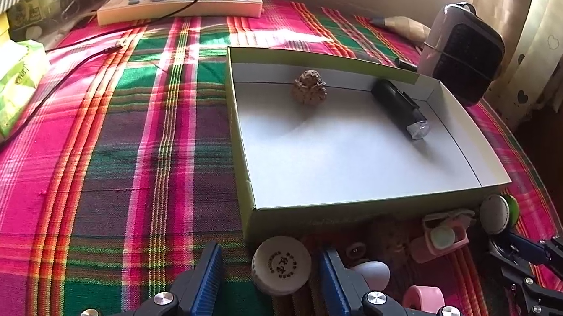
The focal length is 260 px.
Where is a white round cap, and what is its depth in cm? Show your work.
Position in the image: (281, 262)
Edge pixels: (251, 265), (311, 265)
Span in pixels = 311 − 251 = 60 px
Actual span ≈ 2.7 cm
Distance from the camera = focal length × actual span ÷ span in pixels = 260 × 2.7 ÷ 60 = 11.7 cm
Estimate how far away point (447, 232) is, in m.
0.131
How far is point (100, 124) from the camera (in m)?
0.164
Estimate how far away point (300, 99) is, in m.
0.197
